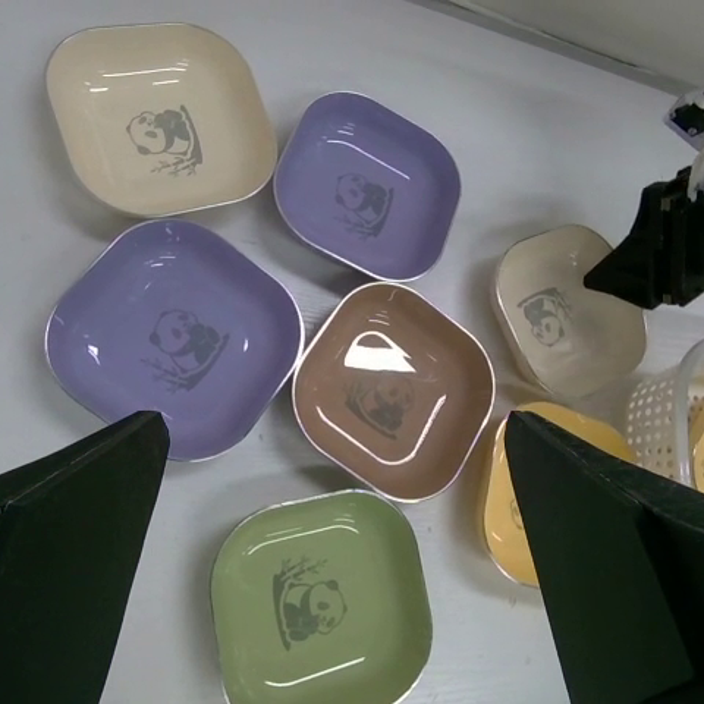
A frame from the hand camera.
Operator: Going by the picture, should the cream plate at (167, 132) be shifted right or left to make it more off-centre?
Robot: left
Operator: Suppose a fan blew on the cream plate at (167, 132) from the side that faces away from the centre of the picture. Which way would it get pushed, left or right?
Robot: right
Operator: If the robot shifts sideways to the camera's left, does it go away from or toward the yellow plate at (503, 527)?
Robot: away from
